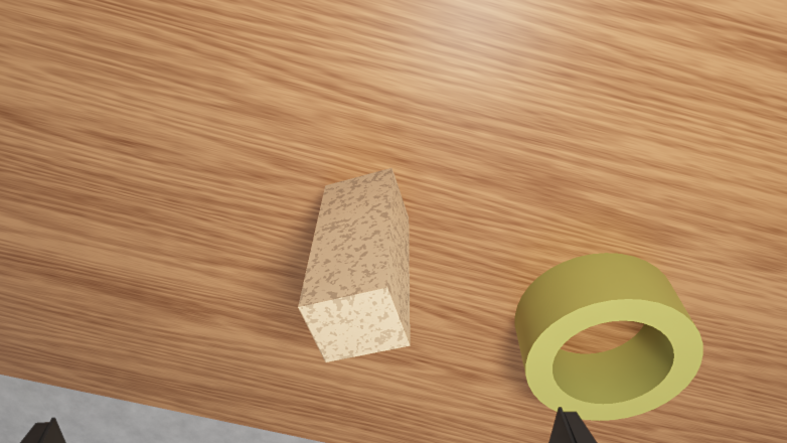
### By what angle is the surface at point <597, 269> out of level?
approximately 90°

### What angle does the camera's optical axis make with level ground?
approximately 58°

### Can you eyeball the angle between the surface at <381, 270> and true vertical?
approximately 0°

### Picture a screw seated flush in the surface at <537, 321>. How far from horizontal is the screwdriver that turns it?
approximately 0°

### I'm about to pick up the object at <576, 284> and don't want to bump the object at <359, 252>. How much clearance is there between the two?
approximately 0.10 meters

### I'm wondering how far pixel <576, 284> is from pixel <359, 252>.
approximately 0.16 meters

